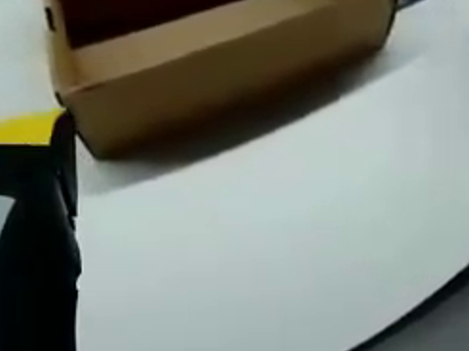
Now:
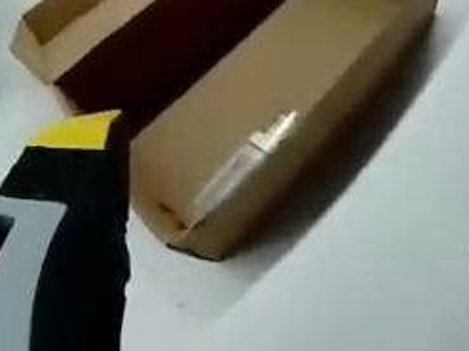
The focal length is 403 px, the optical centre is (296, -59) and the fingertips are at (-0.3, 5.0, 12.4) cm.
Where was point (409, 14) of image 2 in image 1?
[346, 19]
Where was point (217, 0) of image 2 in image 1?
out of view
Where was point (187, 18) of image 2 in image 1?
out of view
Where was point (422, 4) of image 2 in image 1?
[364, 18]
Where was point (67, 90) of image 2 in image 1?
out of view
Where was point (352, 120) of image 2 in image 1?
[267, 92]
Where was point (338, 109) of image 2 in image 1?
[249, 69]
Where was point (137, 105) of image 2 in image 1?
[104, 24]
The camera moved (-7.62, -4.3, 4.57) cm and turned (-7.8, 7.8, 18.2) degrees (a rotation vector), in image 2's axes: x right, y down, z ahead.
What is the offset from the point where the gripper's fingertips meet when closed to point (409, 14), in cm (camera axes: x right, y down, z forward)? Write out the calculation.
Match in image 1: (346, 19)
Lens distortion: small
Without the rotation = (346, 19) rotated by (7.8, -7.8, -18.2) degrees = (304, -47)
Disparity in x = 304 - 409 = -105 px
Pixels from centre = 304 - 296 = 8 px
Depth = (focal length · move right - pixels from centre · move ahead) / disparity = (403 · (-7.62) - 8 · 4.57) / (-105) = (-3070.86 - 36.56) / (-105) = -3107.42 / (-105) = 29.6 cm
Right of the camera ≈ 8.6 cm
Down from the camera ≈ 5.6 cm
From the fingertips = (right, down, depth) - fingertips = (8.6, 5.6, 29.6) - (-0.3, 5.0, 12.4) = (8.9, 0.6, 17.2) cm
Would the fingertips close on that exact spot? no
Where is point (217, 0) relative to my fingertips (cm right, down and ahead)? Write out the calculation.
Match in image 1: out of view, so can't triangulate
Depth ≈ 34.4 cm
Right of the camera ≈ -6.9 cm
Down from the camera ≈ 5.2 cm
From the fingertips = (right, down, depth) - fingertips = (-6.9, 5.2, 34.4) - (-0.3, 5.0, 12.4) = (-6.6, 0.2, 22.0) cm
Would the fingertips close on that exact spot? no
